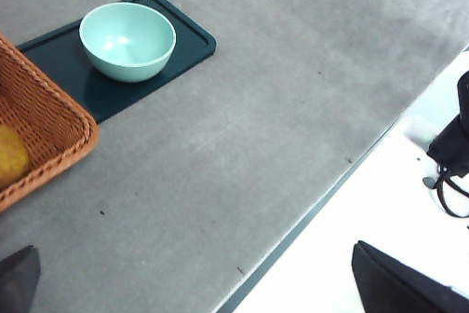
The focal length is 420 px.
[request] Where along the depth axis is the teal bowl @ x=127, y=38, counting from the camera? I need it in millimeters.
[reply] Approximately 598 mm.
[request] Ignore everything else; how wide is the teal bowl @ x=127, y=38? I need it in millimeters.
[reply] Approximately 122 mm.
